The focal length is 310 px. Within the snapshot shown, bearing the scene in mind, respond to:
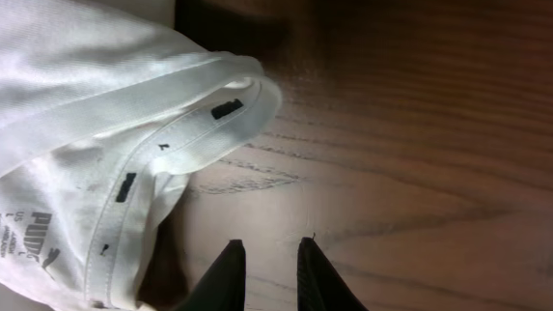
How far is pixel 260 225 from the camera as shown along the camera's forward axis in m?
0.176

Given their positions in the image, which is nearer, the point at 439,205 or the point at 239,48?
the point at 239,48

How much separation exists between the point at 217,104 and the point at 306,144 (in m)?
0.058

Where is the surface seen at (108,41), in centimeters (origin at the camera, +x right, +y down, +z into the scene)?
(-5.4, -3.7, 9.8)

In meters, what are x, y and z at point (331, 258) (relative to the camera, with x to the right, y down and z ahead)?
(0.032, 0.060, 0.184)

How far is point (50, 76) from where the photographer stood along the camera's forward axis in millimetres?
99

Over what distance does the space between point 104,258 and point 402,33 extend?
15.8 centimetres

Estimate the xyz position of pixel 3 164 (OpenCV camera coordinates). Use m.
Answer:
(-0.099, 0.003, 0.111)

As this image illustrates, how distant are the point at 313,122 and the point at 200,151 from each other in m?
0.060

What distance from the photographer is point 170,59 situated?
10.2cm

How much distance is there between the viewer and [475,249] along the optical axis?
17.7cm

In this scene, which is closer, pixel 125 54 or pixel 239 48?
pixel 125 54

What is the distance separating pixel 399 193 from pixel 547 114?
75 millimetres

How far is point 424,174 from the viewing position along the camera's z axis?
0.159 meters

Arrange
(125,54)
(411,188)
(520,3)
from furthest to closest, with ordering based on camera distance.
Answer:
(411,188) > (520,3) > (125,54)

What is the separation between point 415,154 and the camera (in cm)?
15.5

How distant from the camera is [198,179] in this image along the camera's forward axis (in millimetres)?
166

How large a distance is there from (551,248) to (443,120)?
0.103 m

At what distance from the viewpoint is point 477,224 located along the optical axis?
0.558 ft

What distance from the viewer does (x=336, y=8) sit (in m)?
0.129

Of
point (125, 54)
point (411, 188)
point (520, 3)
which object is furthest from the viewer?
point (411, 188)

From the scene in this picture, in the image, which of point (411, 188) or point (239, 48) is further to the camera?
point (411, 188)

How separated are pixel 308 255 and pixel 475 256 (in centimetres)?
14.6
